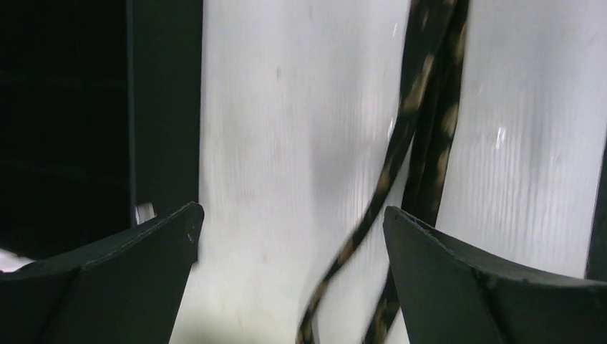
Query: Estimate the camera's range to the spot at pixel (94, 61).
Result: It's 25.7 centimetres away.
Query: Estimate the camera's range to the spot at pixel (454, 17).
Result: It's 20.8 centimetres away.
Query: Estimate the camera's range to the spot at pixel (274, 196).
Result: It's 28.0 centimetres away.
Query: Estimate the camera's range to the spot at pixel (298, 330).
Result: It's 29.1 centimetres away.
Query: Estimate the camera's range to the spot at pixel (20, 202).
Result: It's 31.6 centimetres away.
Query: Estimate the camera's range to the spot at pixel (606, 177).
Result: It's 19.3 centimetres away.
